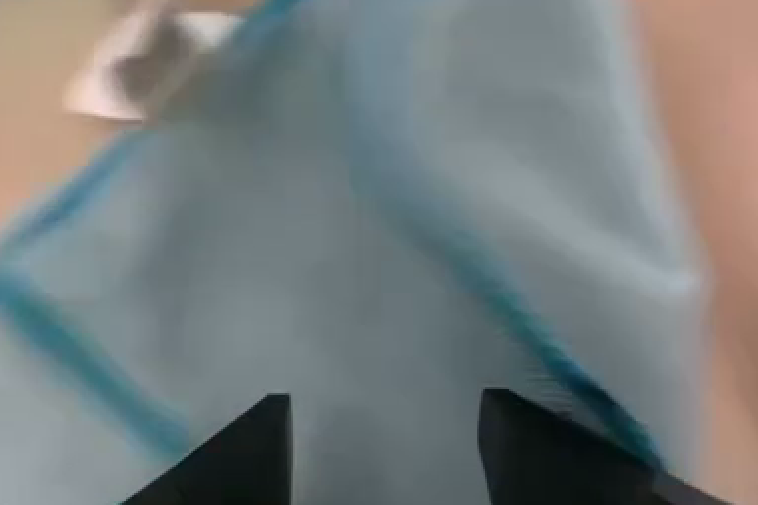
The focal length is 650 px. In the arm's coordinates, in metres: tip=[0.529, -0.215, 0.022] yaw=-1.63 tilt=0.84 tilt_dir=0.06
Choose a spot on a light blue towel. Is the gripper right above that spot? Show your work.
Light blue towel: at (381, 238)
Where the gripper would land: (387, 445)
Error right in the picture ≈ 0.000 m
Error up in the picture ≈ 0.045 m
Picture right, in the arm's axes = (cos(yaw), sin(yaw)) = (cos(-1.63), sin(-1.63)) = (-0.059, -0.998)
Picture up, in the arm's axes = (-sin(yaw), cos(yaw)) = (0.998, -0.059)
Move = error right × picture right + error up × picture up = 0.000 × (-0.059, -0.998) + 0.045 × (0.998, -0.059) = (0.045, -0.003) m
Goal = tip + move = (0.529, -0.215) + (0.045, -0.003) = (0.574, -0.218) m
Length of the move = √(0.045² + (-0.003)²) = 0.045 m
Lined up (within 0.02 m)? 0.045 ≥ 0.02, so no
